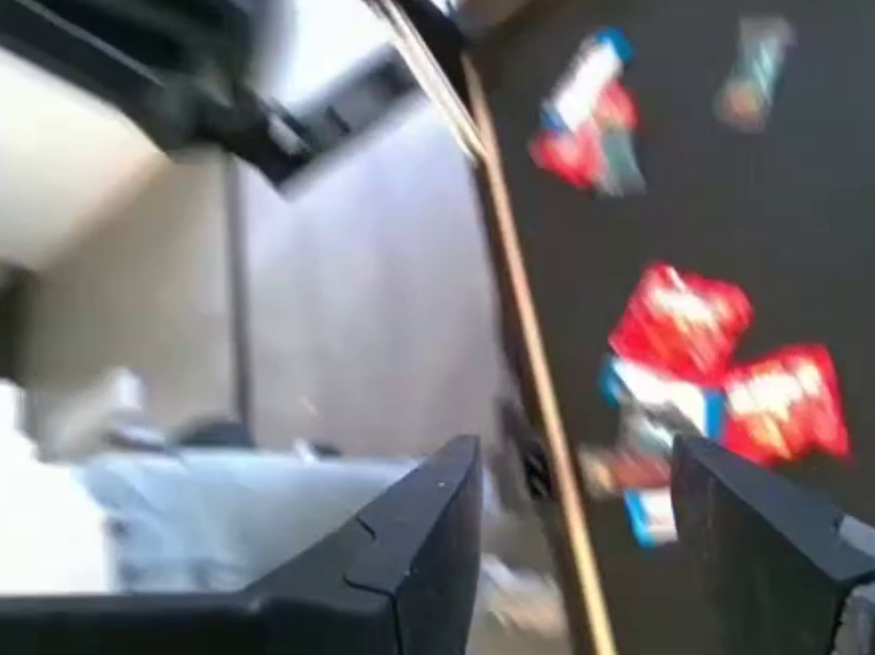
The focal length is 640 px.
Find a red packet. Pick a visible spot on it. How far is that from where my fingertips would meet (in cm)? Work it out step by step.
Where the fingertips would meet: at (587, 460), depth ≈ 10.9 cm
Red packet: at (786, 422), depth ≈ 40.3 cm
Ahead = object depth - fingertip depth = 40.3 - 10.9 = 29.4 cm
Right of the fingertips ≈ 15.4 cm
Down from the fingertips ≈ 2.6 cm
Distance = √(ahead² + right² + down²) = √(29.4² + 15.4² + 2.6²) = 33.3 cm
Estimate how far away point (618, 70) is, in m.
0.546
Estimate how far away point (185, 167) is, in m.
2.729
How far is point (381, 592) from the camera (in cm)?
5.7
